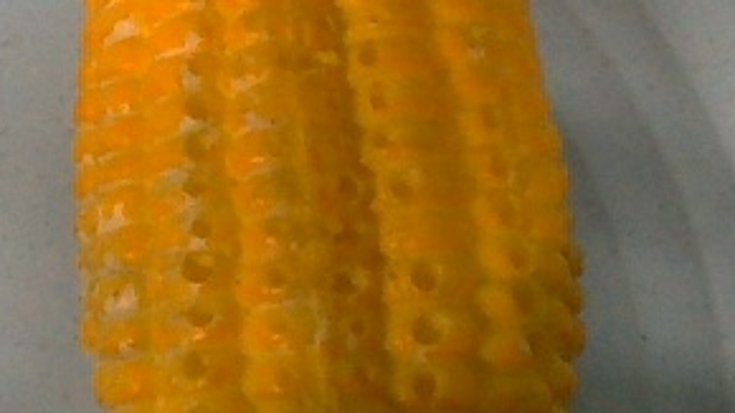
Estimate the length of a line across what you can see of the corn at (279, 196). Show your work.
Actual size ≈ 4.1 cm
Opposite edges: (80, 207), (566, 182)
Apparent size = √((566 - 80)² + (207 - 182)²) = 487 px
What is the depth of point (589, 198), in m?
0.129
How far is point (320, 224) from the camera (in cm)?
7.8
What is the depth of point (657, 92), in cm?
12.2
